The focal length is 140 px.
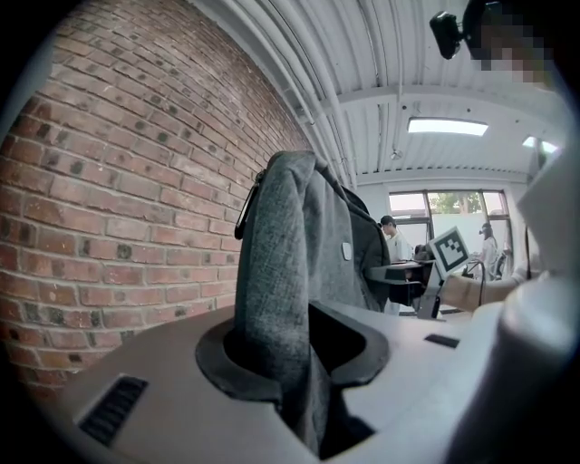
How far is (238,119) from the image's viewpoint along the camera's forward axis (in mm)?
559

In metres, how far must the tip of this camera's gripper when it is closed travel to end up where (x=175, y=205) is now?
0.453

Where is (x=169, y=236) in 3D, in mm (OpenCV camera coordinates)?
(-359, 13, 329)

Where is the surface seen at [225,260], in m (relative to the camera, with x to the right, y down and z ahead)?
(-0.257, 0.114, 0.508)

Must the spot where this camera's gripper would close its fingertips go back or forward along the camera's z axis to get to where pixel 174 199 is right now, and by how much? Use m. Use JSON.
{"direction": "forward", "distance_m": 0.234}

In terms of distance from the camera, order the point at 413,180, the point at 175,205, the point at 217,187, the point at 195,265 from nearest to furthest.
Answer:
the point at 175,205
the point at 195,265
the point at 217,187
the point at 413,180

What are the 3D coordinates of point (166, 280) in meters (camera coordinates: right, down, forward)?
(-0.364, 0.144, 0.309)

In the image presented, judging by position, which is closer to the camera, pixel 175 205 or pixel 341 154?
pixel 175 205

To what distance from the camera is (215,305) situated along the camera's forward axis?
0.445 metres

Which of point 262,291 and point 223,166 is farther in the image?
point 223,166

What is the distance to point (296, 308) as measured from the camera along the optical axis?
72mm

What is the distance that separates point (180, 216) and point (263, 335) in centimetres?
45.8

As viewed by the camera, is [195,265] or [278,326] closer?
[278,326]

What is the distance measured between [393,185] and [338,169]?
149.8 cm

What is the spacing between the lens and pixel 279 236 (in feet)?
0.262

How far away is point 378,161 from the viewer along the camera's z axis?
7.372ft

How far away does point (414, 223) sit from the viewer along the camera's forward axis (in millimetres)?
2392

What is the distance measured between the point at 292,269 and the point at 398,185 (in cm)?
348.6

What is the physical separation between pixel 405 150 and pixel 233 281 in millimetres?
3072

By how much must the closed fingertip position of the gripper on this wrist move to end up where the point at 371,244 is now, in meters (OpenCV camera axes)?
(0.127, -0.033, 0.098)

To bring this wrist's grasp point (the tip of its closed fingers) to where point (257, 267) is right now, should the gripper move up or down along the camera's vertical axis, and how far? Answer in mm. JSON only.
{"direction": "up", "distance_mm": 33}

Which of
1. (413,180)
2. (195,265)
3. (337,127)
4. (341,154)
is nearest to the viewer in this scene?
(195,265)

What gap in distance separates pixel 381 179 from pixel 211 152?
10.396ft

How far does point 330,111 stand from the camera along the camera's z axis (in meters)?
1.100

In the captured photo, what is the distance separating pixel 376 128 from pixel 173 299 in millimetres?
2647

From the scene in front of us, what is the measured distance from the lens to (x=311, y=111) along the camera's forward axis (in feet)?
3.662

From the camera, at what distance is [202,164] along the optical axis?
423 millimetres
